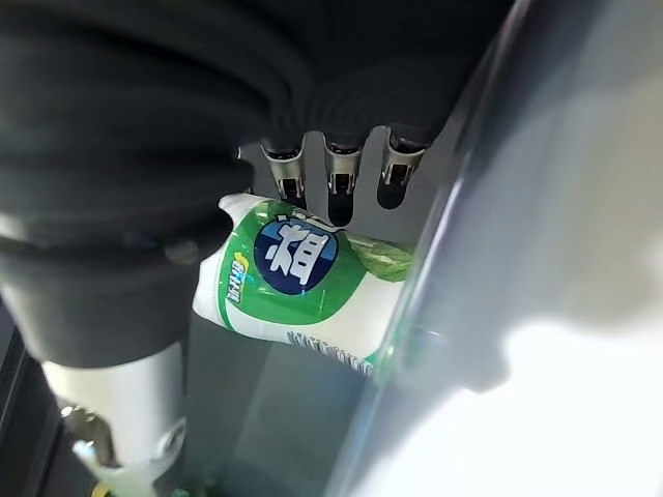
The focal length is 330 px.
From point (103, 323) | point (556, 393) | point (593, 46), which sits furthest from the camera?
point (593, 46)

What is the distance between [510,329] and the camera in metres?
0.10

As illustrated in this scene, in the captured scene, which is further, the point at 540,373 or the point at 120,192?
the point at 540,373

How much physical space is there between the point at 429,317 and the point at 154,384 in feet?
0.34

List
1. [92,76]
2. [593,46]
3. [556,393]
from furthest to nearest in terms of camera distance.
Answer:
[593,46], [556,393], [92,76]

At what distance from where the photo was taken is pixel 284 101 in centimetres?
6.7

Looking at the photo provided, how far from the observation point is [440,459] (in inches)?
4.76

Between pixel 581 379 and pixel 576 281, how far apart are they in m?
0.03

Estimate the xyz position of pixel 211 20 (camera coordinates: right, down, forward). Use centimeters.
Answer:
(-1.3, -3.0, 4.1)

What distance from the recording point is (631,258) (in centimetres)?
7.9

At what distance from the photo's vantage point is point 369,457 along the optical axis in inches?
6.12

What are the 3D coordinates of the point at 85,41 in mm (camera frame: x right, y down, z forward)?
(-26, -26, 37)

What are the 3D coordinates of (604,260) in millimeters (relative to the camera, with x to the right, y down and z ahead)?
(75, -1, 85)

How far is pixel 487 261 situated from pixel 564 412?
53 mm

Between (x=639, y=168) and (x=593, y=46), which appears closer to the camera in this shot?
(x=639, y=168)

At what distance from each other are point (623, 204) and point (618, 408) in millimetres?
51

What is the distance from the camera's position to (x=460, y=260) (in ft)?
0.43

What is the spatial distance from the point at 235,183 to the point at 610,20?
0.13 m

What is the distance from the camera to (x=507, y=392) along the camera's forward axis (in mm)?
100

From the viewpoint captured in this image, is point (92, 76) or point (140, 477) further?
point (140, 477)

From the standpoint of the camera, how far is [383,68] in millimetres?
65

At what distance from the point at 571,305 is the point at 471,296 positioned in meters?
0.04

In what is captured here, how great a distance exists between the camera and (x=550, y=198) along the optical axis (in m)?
0.10
